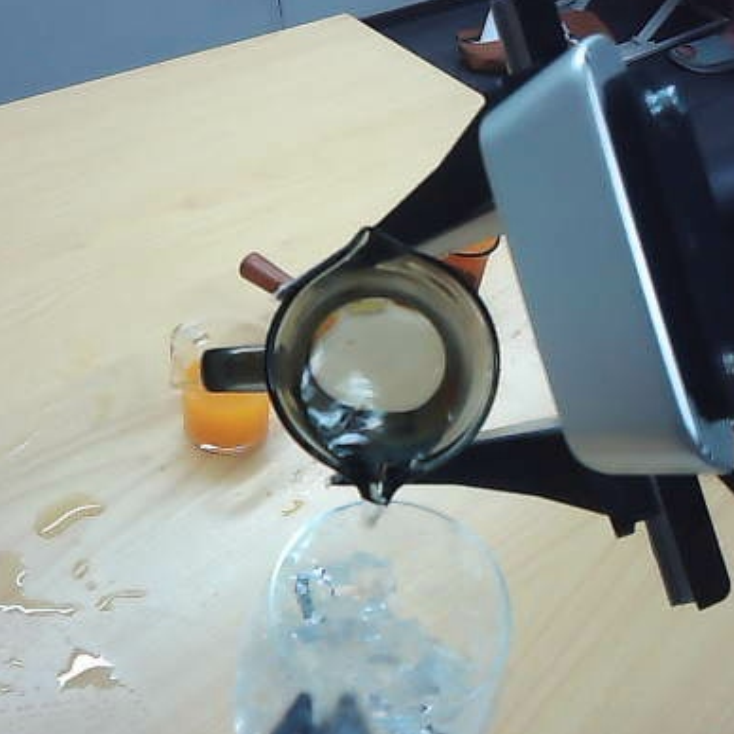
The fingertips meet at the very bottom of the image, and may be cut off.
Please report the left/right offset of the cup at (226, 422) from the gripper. To line the gripper up with the cup at (226, 422), it needs to move 9.5 centimeters to the left.
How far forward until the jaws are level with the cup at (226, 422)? Measured along the approach axis, the fingertips are short of the cup at (226, 422) by 34.9 centimeters.
